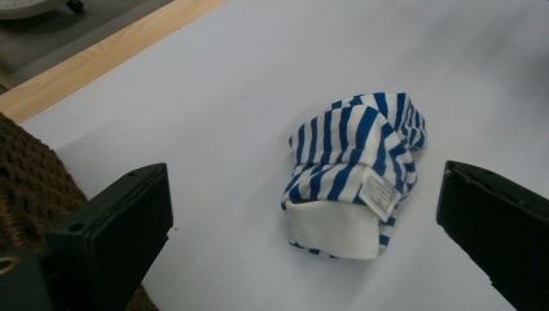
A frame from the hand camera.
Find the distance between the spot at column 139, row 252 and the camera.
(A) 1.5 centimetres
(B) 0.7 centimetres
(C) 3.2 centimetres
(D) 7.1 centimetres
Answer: (D)
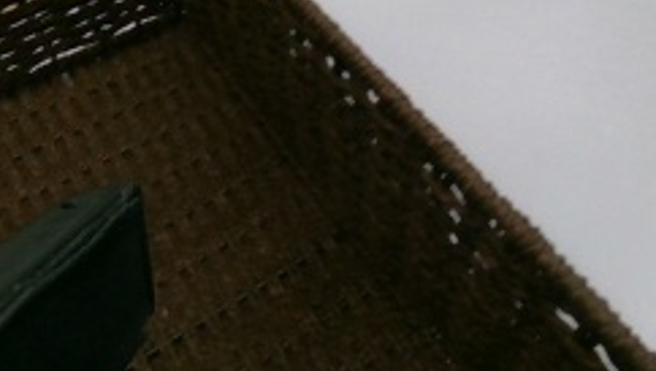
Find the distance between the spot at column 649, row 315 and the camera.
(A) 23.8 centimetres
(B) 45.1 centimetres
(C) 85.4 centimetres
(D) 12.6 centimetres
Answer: (A)
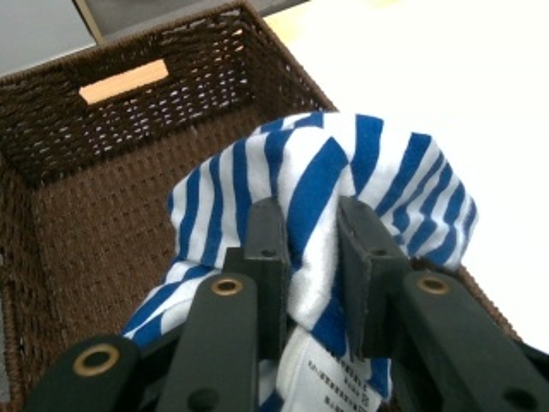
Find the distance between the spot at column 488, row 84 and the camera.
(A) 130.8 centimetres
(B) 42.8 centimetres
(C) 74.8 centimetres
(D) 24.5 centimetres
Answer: (B)
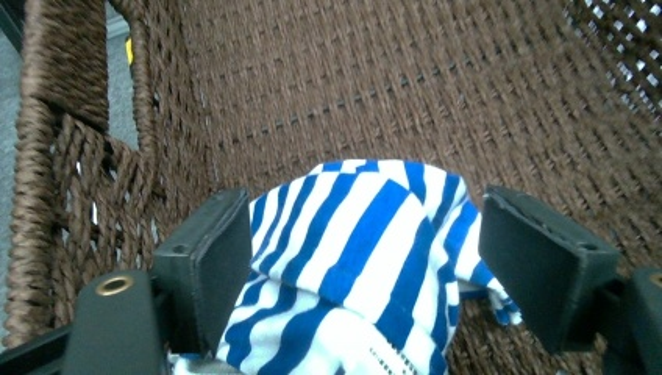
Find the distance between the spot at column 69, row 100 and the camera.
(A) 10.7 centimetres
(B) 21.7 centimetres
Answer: (A)
